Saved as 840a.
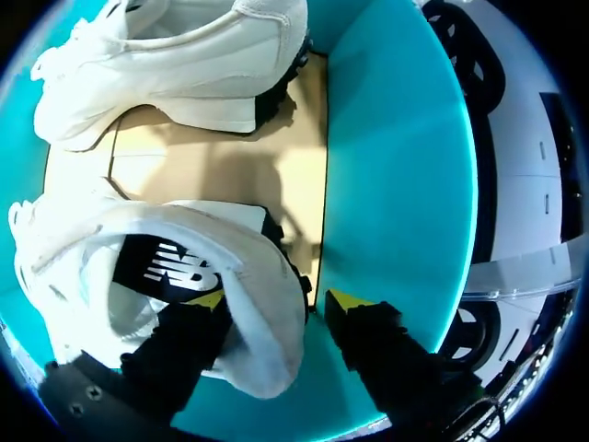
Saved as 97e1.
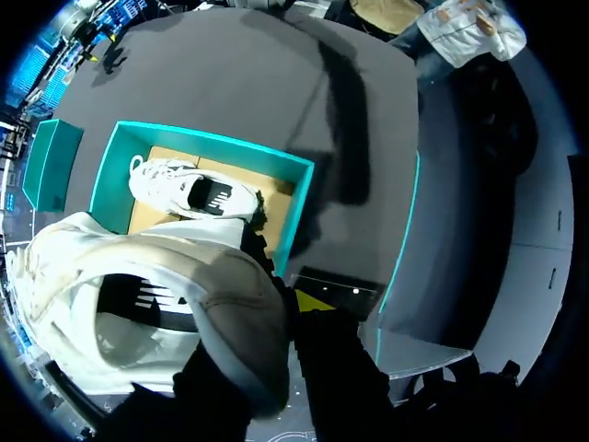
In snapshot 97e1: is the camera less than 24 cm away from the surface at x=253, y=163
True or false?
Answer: false
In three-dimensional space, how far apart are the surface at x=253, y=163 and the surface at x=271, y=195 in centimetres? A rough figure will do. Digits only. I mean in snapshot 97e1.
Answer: 8
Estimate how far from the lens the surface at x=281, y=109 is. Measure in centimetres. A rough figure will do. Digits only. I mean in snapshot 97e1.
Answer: 38
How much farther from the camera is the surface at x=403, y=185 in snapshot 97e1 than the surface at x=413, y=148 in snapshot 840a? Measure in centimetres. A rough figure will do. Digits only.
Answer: 33
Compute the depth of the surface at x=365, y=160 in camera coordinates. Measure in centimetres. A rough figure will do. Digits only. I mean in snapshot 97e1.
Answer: 40
